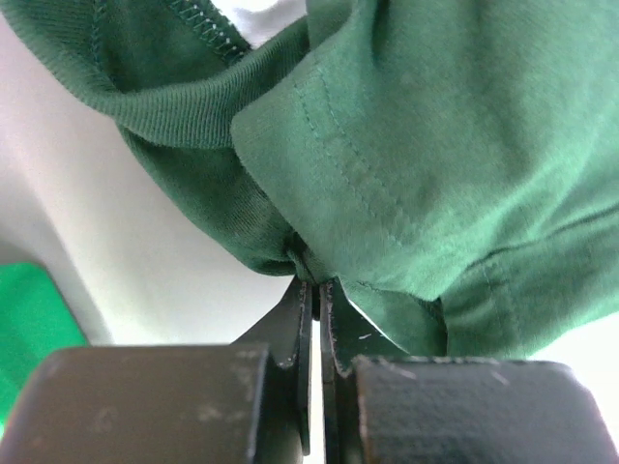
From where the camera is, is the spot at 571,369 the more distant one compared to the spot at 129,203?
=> nope
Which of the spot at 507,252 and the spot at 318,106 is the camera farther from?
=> spot at 507,252
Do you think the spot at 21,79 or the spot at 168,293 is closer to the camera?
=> spot at 21,79
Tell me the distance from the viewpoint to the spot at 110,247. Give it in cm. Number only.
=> 14.7
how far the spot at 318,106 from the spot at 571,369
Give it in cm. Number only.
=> 8.8
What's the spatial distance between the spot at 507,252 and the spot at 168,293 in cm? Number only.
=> 13.9
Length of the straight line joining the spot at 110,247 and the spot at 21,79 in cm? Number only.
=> 6.3
